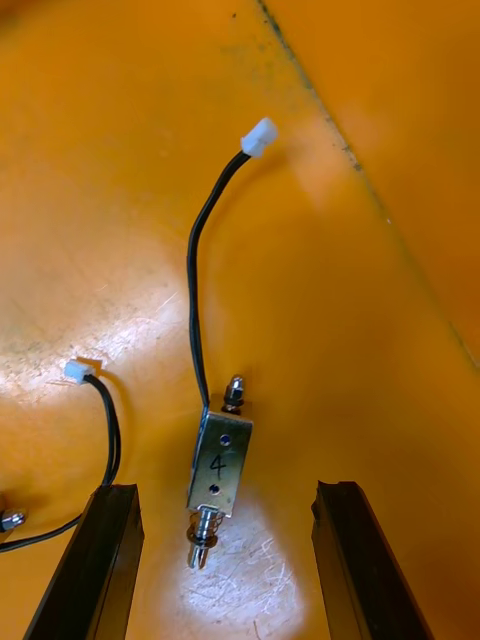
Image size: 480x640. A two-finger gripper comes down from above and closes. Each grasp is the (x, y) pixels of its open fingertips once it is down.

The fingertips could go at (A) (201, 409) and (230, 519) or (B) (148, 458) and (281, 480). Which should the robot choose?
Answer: B

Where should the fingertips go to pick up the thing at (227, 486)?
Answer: [[157, 454], [273, 475]]

